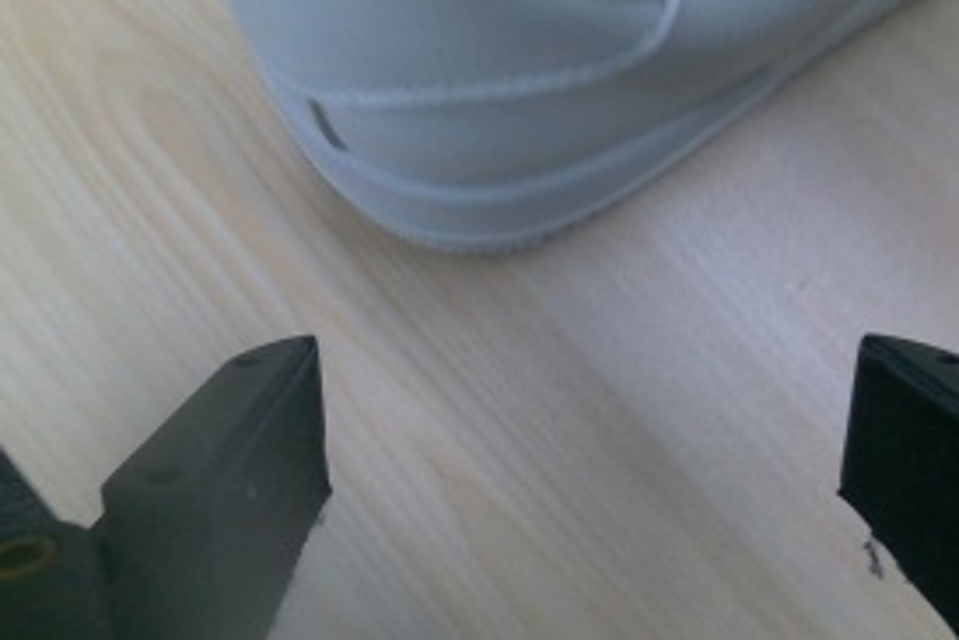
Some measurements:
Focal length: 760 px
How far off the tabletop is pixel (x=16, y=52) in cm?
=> Approx. 0.0 centimetres.
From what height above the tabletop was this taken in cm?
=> Approx. 16.4 centimetres.
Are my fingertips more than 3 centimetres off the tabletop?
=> Yes.
